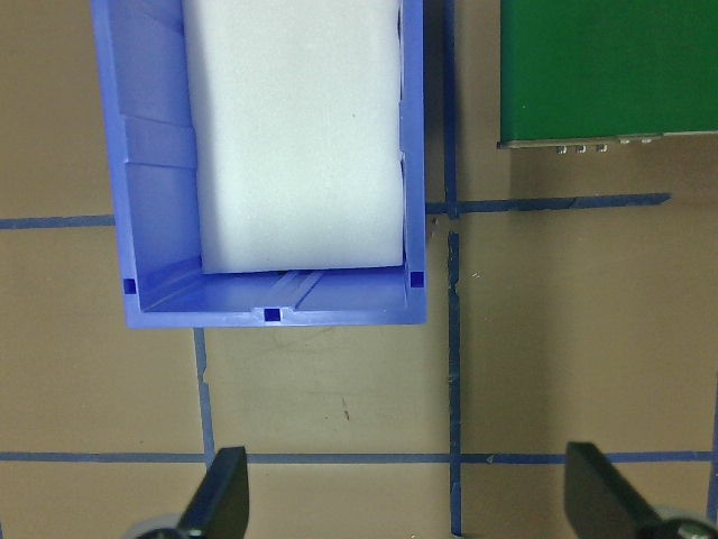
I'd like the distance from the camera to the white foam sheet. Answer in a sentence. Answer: The white foam sheet sits about 41.8cm away.
